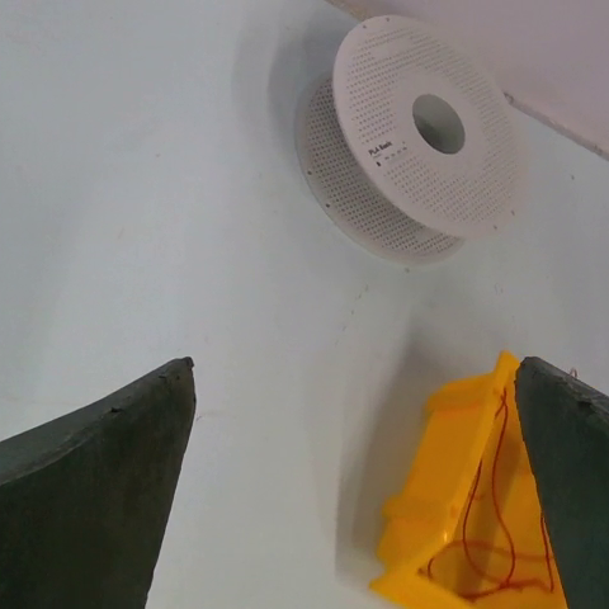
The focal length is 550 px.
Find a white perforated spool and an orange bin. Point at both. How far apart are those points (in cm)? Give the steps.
White perforated spool: pixel (399, 62), depth ≈ 43.6 cm
Orange bin: pixel (466, 557), depth ≈ 41.4 cm
Difference across the image ≈ 39.0 cm
Depth difference = 43.6 - 41.4 = 2.2 cm
Total distance = sqrt(difference across the image^2 + depth difference^2) = sqrt(39.0^2 + 2.2^2) = 39.1 cm
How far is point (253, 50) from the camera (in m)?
0.443
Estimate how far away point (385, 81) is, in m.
0.421
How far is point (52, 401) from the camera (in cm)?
30.0
